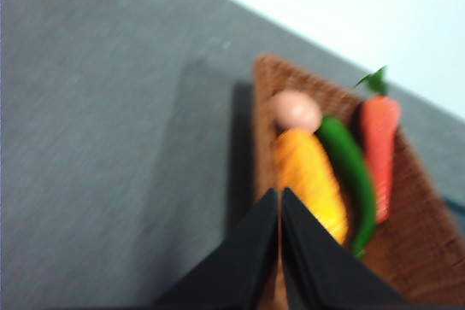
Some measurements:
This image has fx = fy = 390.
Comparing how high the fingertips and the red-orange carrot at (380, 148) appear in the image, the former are lower.
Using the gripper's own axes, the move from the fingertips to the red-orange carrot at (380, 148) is 0.11 m right, 0.12 m down and 0.27 m forward.
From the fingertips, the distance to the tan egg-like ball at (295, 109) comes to 0.28 m.
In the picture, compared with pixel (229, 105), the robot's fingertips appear lower.
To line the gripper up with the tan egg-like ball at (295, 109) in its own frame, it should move 0.01 m right and 0.07 m down.
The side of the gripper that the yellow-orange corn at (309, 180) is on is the right.
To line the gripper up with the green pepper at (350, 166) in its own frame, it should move 0.07 m right and 0.12 m down.
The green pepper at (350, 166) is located 0.28 m from the end effector's fingertips.
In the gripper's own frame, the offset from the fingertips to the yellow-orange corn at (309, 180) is 0.02 m right, 0.08 m down and 0.15 m forward.
